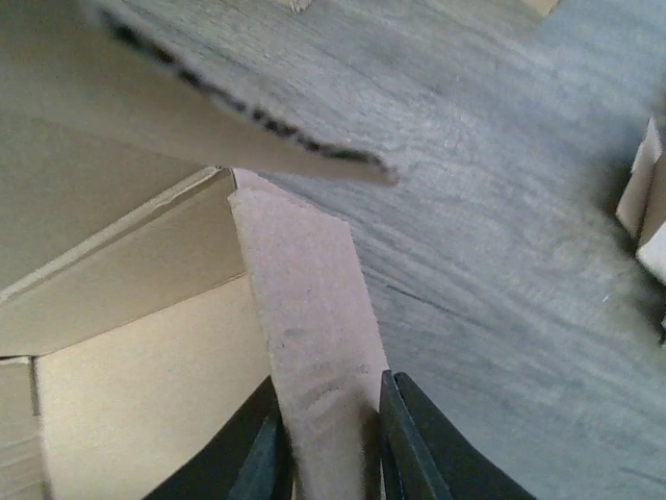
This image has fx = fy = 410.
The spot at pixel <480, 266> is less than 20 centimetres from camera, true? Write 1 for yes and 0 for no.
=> 0
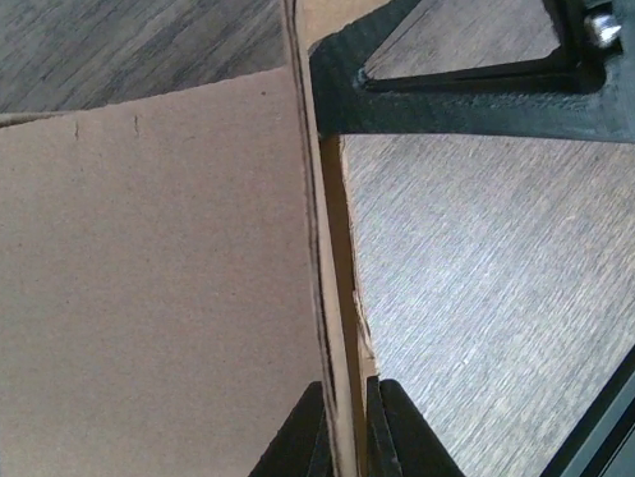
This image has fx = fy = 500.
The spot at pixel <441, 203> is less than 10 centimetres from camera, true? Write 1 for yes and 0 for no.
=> 0
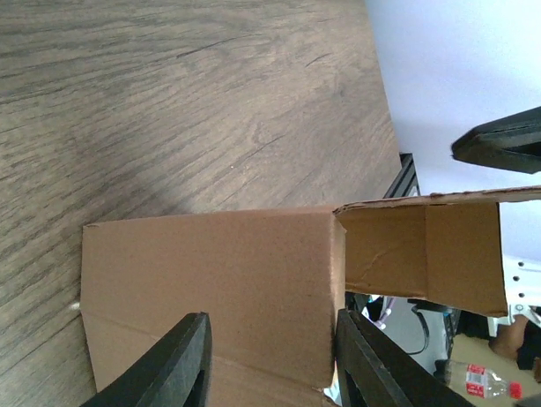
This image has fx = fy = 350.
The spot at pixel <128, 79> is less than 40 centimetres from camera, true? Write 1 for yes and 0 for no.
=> 1
